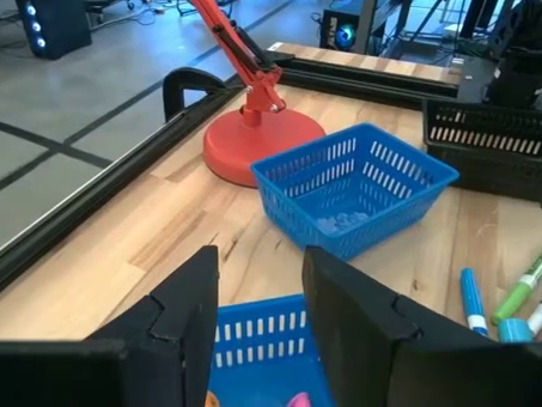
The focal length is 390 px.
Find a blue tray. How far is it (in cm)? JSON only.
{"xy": [353, 186], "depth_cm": 41.3}
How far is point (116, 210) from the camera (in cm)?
39.5
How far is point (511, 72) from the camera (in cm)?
47.3
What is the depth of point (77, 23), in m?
3.163
